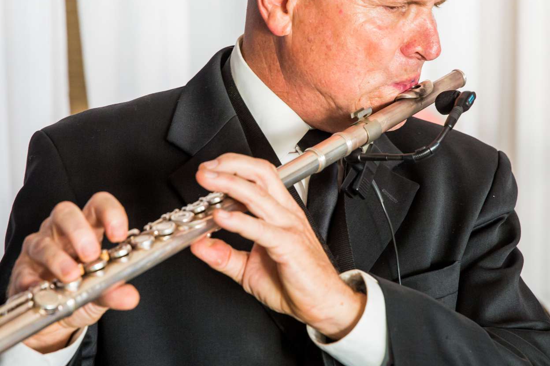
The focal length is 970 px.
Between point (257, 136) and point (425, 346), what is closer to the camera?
point (425, 346)

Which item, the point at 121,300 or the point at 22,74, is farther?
the point at 22,74

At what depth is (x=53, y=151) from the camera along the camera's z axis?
5.07ft

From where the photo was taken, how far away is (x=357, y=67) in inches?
59.8

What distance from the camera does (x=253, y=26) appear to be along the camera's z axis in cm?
162

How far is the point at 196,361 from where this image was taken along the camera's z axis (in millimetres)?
1454

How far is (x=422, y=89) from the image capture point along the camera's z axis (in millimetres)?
1549

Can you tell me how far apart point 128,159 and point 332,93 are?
0.34 m

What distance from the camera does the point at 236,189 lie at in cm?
115

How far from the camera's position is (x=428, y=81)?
1.54m

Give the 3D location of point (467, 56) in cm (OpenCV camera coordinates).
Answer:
(62, -41, 311)

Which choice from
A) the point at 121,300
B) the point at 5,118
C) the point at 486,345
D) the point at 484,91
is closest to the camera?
the point at 121,300

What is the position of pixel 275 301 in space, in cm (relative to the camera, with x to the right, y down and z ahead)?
(0, 16, 128)

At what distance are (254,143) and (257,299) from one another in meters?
0.27

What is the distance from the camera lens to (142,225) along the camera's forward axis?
4.96 feet

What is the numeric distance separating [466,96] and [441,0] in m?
0.20

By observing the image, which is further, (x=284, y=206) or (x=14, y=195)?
(x=14, y=195)

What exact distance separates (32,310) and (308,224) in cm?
35

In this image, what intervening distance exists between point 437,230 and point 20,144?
159 centimetres

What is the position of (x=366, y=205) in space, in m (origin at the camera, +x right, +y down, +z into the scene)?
(0.14, 0.03, 1.53)

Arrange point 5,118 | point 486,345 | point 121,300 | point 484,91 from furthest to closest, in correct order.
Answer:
point 484,91, point 5,118, point 486,345, point 121,300

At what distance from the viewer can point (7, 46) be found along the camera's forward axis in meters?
2.73

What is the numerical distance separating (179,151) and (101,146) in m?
0.13
